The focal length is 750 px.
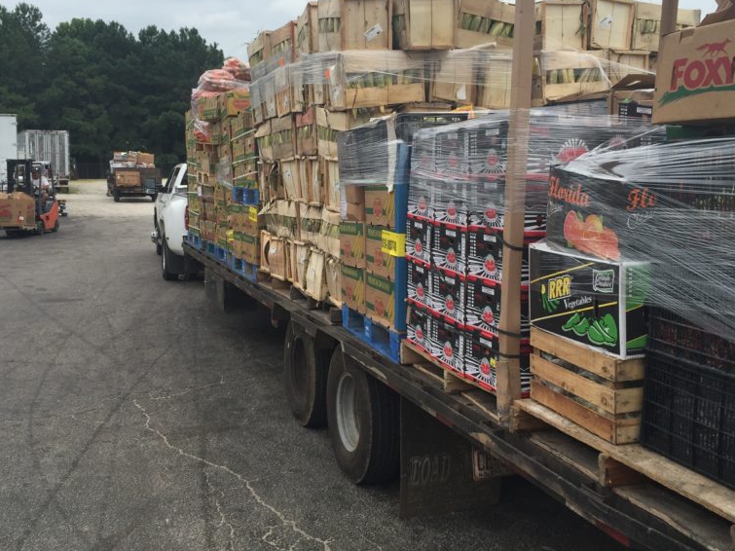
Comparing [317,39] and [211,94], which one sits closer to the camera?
[317,39]

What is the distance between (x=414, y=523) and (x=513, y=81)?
2.65 m

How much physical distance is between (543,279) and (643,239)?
0.47m

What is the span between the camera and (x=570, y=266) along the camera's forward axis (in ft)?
9.13

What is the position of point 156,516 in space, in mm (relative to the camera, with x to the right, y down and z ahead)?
(-1269, 1445, 4482)

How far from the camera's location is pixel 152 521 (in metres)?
4.42

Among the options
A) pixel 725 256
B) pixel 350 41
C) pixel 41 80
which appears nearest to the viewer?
pixel 725 256

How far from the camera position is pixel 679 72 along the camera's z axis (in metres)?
2.72

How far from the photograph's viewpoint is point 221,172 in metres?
8.64

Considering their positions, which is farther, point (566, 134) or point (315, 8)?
point (315, 8)

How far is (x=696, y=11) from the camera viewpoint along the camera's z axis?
6.15m

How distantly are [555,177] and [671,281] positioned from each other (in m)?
0.71

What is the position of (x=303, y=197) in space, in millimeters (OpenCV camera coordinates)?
(-506, -615, 5850)

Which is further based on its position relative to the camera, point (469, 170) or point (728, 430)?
point (469, 170)

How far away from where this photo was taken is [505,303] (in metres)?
3.10

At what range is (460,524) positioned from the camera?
14.5ft

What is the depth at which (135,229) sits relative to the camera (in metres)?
24.2

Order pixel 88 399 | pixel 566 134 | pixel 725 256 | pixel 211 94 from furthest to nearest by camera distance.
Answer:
pixel 211 94 → pixel 88 399 → pixel 566 134 → pixel 725 256

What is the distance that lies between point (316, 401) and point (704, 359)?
3.74 meters

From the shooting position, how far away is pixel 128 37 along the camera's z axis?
230ft

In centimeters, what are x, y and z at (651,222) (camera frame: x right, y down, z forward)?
(94, -18, 255)

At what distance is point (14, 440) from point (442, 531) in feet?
11.4

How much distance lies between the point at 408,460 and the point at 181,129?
2720 inches
